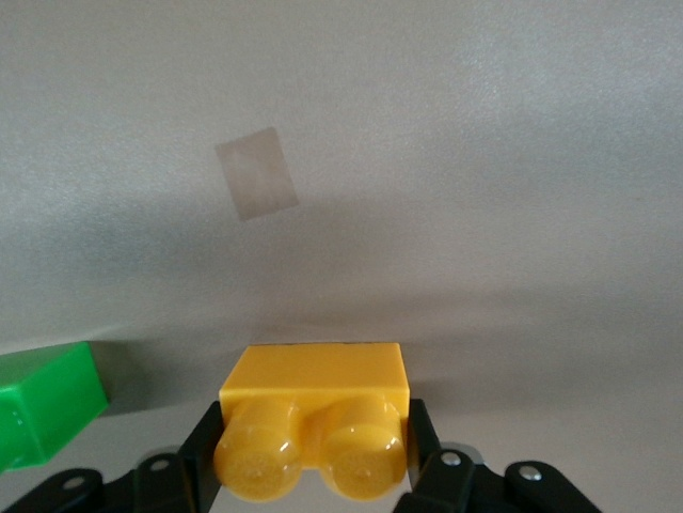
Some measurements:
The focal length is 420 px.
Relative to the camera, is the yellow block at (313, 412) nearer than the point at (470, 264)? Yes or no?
Yes
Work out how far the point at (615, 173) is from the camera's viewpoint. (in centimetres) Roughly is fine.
About 15 centimetres from the camera.
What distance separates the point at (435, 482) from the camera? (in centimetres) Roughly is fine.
Depth: 10 centimetres.
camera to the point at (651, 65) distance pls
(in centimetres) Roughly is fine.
About 15 centimetres.
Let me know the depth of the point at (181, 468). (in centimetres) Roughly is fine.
About 11 centimetres.
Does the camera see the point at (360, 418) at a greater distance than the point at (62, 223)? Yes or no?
No
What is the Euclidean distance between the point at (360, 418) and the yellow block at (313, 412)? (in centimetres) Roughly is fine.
Looks like 2 centimetres.
